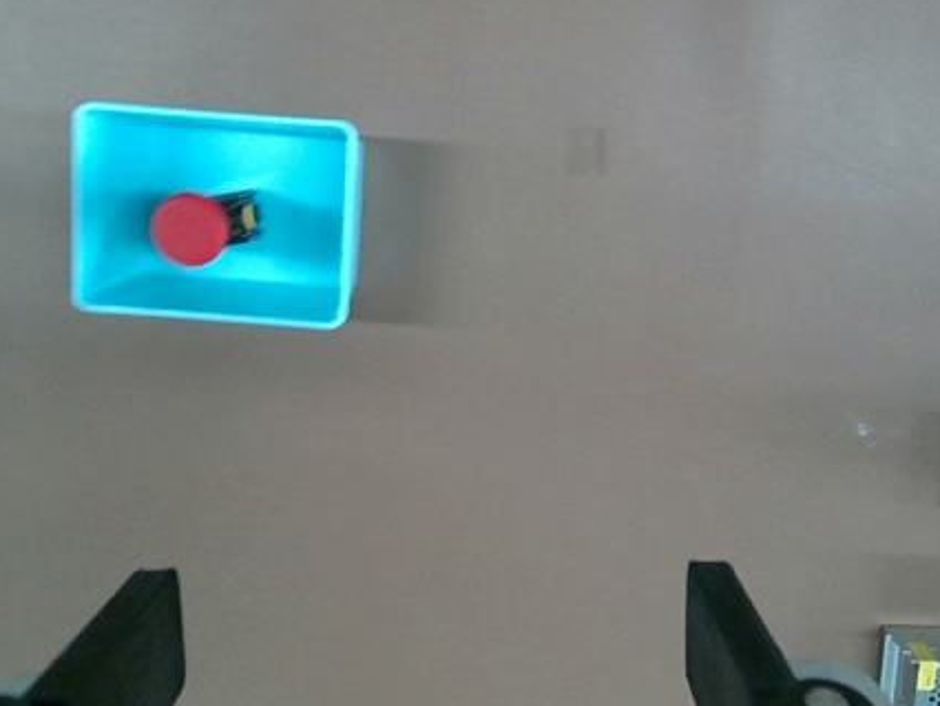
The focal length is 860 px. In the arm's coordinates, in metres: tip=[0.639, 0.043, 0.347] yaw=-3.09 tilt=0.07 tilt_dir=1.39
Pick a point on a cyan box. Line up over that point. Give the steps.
Cyan box: pixel (321, 222)
Spot straight below the gripper: (486, 273)
Offset right in the image ≈ -0.097 m
Offset up in the image ≈ 0.033 m
Image right, in the arm's axes = (cos(yaw), sin(yaw)) = (cos(-3.09), sin(-3.09)) = (-0.999, -0.052)
Image up, in the arm's axes = (-sin(yaw), cos(yaw)) = (0.052, -0.999)
Move = offset right × image right + offset up × image up = -0.097 × (-0.999, -0.052) + 0.033 × (0.052, -0.999) = (0.099, -0.028) m
Goal = tip + move = (0.639, 0.043) + (0.099, -0.028) = (0.738, 0.015) m
Length of the move = √(0.099² + (-0.028)²) = 0.103 m
Lined up before moving (within 0.02 m)? 0.103 ≥ 0.02, so no
